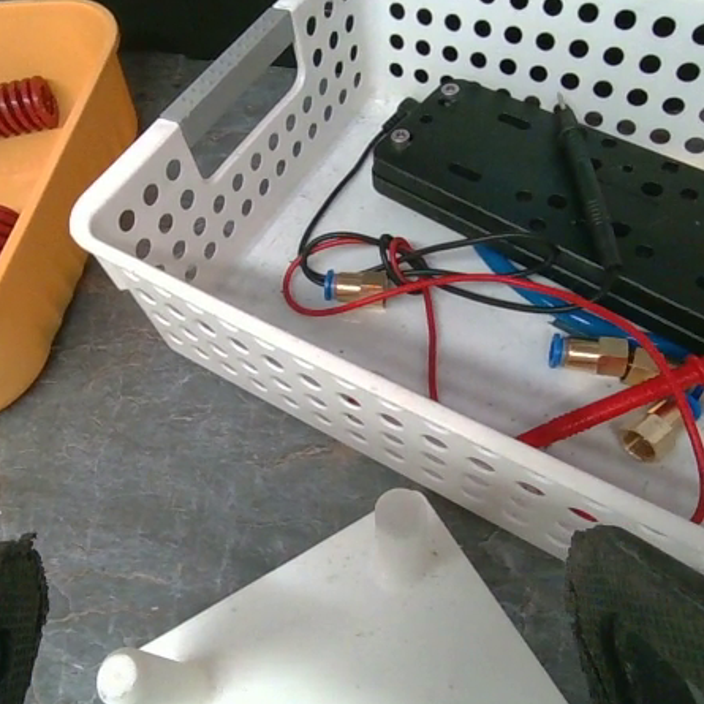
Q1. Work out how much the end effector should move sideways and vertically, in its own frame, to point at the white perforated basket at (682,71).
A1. Shift 159 millimetres to the right and 64 millimetres up.

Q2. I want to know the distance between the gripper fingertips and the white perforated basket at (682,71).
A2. Something like 269 millimetres.

